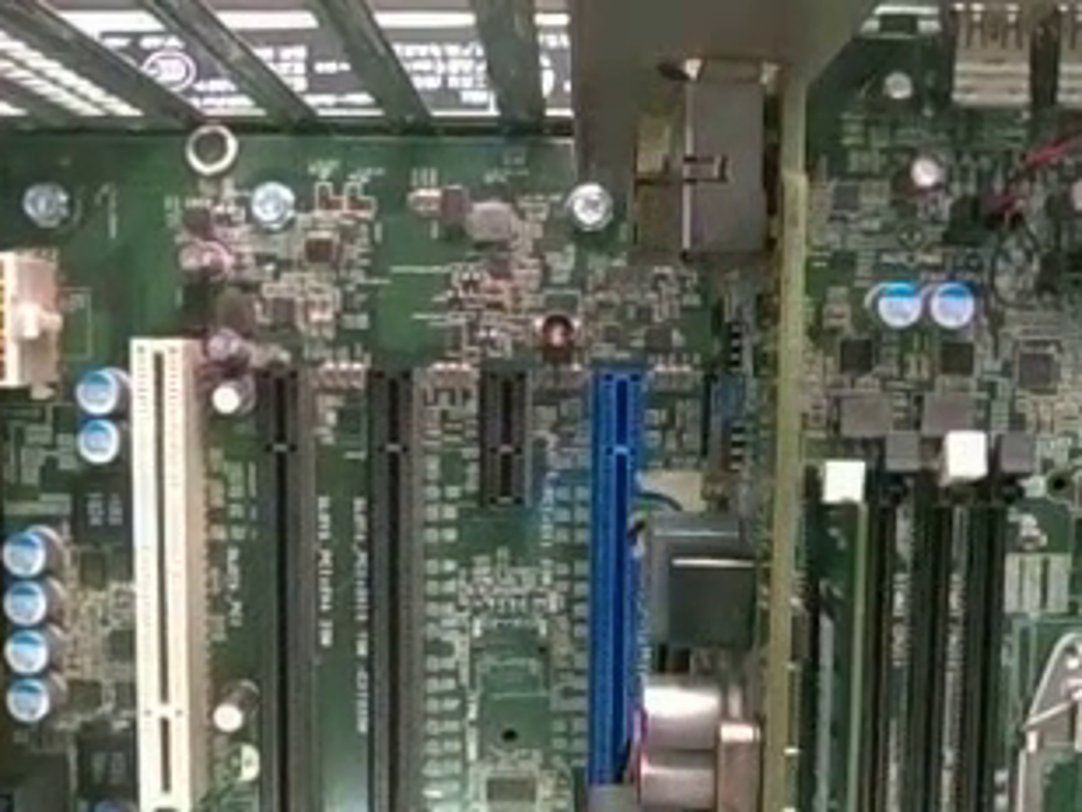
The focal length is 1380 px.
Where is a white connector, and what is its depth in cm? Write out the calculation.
Location: (22, 365)
Edges: (3, 253), (3, 386)
Apparent size = 386 - 253 = 133 px
Actual size: about 2.3 cm
Distance = focal length * actual size / apparent size = 1380 * 2.3 / 133 = 23.9 cm
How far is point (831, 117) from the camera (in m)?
0.251
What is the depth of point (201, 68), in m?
0.206
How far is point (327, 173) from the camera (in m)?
0.252
